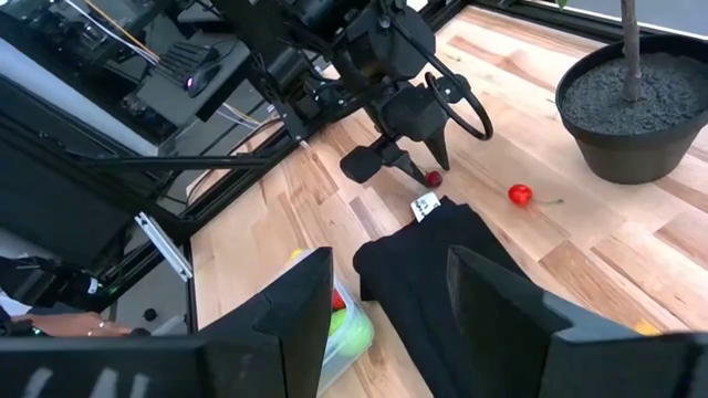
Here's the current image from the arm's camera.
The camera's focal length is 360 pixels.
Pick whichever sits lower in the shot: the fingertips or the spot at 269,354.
The spot at 269,354.
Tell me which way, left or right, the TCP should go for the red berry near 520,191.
right
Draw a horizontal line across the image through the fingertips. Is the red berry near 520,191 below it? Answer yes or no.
No.
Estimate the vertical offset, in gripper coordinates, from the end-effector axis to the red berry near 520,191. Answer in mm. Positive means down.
+76
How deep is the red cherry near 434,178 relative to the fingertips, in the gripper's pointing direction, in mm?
366
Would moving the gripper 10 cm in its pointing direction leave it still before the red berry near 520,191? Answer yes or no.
Yes.
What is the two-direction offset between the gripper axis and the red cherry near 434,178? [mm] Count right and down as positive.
[+86, +86]
